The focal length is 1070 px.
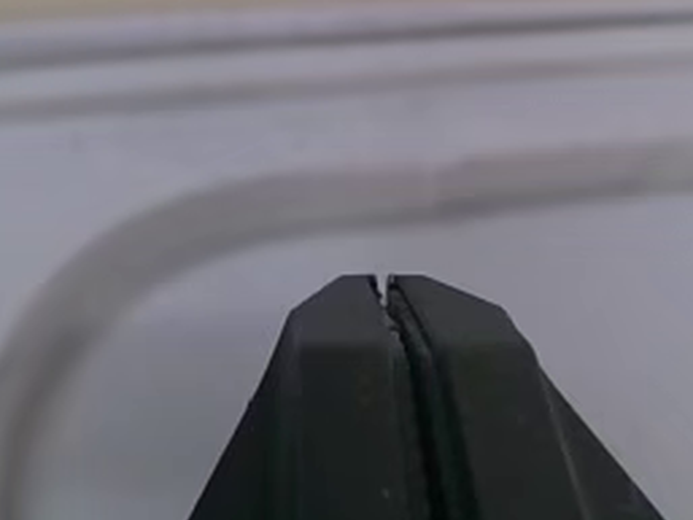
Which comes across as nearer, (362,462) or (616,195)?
(362,462)

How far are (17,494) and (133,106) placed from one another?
0.138ft

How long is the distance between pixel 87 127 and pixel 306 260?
0.027m

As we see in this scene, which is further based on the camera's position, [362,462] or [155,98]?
[155,98]

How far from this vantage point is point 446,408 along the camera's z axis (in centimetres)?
7.1

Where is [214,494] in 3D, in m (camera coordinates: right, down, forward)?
(-0.009, 0.016, 0.071)

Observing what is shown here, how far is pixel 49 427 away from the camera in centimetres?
9.7

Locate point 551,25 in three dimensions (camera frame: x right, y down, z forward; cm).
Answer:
(2.5, -2.9, 13.2)

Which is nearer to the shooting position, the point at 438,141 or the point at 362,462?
the point at 362,462

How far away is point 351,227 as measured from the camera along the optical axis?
116 millimetres

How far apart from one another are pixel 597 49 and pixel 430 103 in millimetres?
24

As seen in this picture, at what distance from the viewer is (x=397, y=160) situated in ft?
0.389

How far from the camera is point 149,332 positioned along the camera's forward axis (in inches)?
4.14

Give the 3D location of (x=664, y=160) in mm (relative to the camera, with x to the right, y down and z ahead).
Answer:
(38, -12, 129)

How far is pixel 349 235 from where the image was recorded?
0.115m

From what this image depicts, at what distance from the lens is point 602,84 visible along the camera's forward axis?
130 millimetres

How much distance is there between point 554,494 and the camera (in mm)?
65

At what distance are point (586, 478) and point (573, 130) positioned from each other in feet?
0.212

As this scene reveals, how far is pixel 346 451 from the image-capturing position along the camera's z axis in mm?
67
